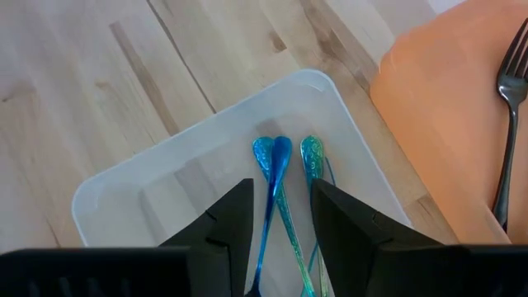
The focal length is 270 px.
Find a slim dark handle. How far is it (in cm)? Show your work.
Position in the image: (503, 190)
Edge pixels: (499, 223), (511, 109)
Size in pixels = √((511 - 499)² + (223 - 109)²) = 115 px
True size ≈ 9.6 cm
Depth = focal length × true size / size in pixels = 270 × 9.6 / 115 = 22.5 cm
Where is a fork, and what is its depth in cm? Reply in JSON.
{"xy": [512, 77], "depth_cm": 22.6}
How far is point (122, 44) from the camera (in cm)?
25.1
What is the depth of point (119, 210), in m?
0.233
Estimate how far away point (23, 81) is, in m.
0.251
